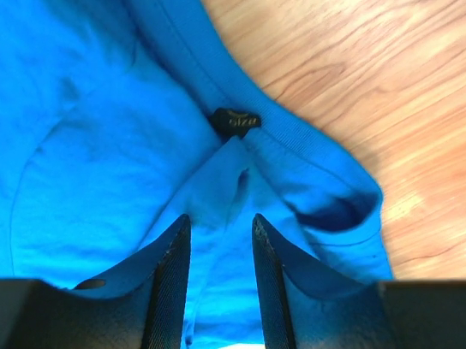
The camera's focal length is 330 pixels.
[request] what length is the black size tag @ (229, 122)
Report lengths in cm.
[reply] 2.0
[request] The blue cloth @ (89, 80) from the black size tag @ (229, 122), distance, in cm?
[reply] 5.4
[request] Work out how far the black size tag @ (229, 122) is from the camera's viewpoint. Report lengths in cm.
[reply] 13.2
